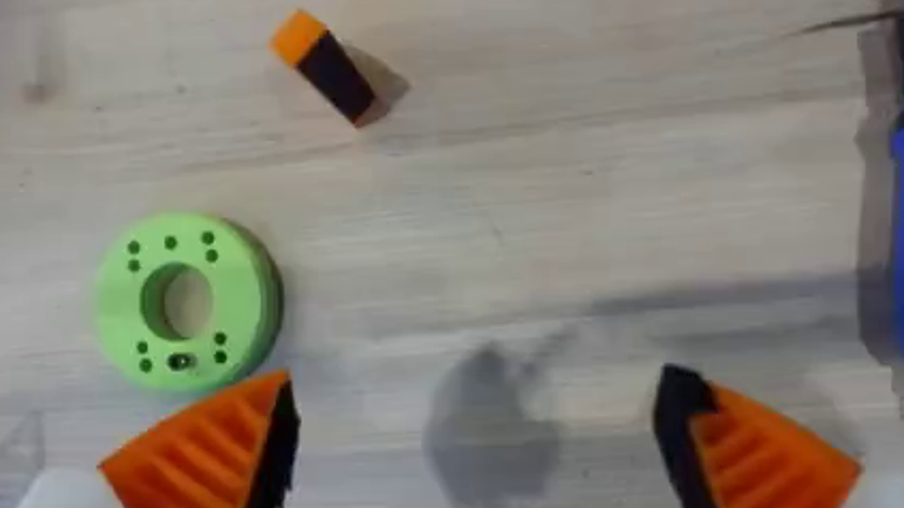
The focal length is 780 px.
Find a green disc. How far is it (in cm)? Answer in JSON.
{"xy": [172, 244], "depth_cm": 38.0}
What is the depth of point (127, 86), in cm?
39.7
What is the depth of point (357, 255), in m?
0.38
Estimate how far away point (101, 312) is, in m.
0.38
